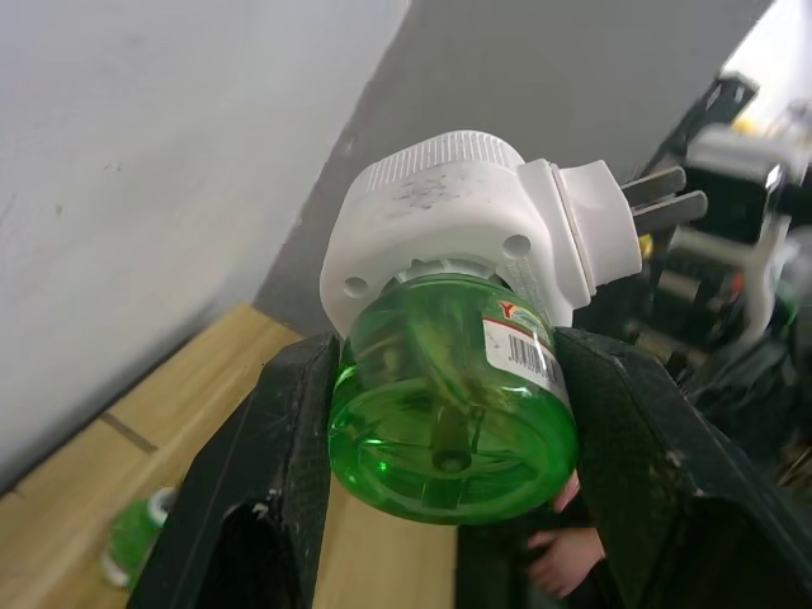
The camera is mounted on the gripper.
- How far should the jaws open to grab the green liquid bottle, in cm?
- About 3.7 cm.
